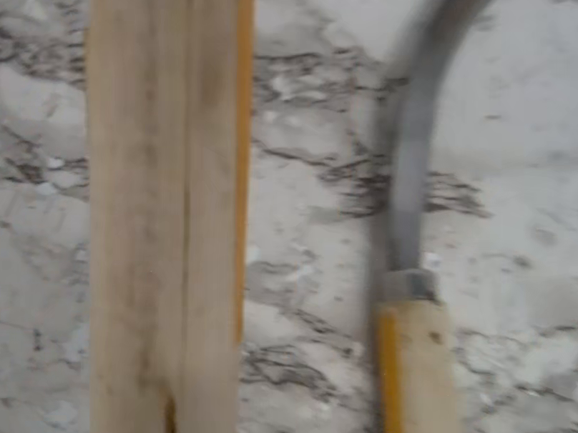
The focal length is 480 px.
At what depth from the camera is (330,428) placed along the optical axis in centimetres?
16.7

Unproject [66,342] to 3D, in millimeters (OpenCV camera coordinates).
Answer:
(-66, 36, 131)

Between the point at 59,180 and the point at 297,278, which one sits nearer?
the point at 59,180

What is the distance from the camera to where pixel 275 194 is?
0.17 m

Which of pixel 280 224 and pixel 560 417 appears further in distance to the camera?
pixel 560 417

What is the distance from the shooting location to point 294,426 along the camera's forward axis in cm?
16.1

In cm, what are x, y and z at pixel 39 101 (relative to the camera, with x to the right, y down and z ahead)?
(-7.9, -3.5, 14.0)

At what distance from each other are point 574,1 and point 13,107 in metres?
0.24

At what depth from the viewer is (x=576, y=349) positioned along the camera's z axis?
0.22 metres

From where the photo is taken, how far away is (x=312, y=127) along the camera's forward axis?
185 millimetres

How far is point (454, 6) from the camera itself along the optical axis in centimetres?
22.0

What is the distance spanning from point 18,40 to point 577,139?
222mm

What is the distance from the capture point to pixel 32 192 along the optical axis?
0.13m

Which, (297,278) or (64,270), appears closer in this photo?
(64,270)

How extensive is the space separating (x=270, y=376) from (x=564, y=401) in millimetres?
116

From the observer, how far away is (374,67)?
0.20 meters

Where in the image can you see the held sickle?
(162, 174)

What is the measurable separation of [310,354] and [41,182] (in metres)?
0.10
